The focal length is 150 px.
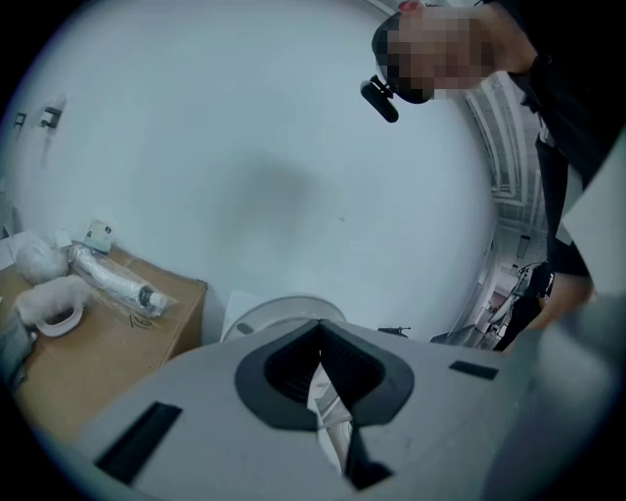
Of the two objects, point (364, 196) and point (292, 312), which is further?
point (364, 196)

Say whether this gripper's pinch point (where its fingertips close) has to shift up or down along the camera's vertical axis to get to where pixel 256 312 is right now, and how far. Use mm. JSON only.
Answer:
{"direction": "down", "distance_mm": 85}

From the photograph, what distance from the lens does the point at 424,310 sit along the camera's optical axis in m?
0.994

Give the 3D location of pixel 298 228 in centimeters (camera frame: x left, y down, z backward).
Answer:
(5.7, -6.9, -51.0)

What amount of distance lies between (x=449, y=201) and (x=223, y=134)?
132.2 cm

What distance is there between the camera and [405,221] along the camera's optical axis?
0.679 meters

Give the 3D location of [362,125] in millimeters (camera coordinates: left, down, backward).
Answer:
(-194, -505, -489)

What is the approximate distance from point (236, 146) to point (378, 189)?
0.560 metres

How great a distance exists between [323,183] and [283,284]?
39.7cm

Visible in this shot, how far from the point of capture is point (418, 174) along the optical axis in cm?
64.5

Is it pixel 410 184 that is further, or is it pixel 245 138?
pixel 410 184

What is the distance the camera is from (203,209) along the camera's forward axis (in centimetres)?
39.0

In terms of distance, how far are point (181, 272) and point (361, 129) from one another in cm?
86.5

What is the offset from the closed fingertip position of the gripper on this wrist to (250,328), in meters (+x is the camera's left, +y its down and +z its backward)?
(0.148, 0.121, -0.174)

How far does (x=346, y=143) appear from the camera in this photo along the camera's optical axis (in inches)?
19.25

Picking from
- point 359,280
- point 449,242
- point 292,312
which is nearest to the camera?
point 292,312

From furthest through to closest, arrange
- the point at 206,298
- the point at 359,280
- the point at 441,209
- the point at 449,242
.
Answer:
the point at 449,242, the point at 441,209, the point at 359,280, the point at 206,298

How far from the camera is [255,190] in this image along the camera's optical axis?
43.2cm

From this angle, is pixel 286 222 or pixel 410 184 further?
pixel 410 184

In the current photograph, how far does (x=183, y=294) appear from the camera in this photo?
1.122 feet

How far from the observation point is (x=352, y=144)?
497 mm

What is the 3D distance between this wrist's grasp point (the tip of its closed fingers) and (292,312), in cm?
23.8

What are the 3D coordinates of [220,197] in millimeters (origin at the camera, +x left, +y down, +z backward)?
(294, -159, -400)

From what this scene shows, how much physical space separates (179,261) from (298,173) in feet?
1.651

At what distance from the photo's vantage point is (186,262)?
401 mm

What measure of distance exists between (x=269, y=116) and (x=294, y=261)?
0.514 meters

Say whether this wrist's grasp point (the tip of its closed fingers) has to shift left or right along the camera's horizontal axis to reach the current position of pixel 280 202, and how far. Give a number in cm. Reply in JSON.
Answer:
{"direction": "left", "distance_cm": 12.3}
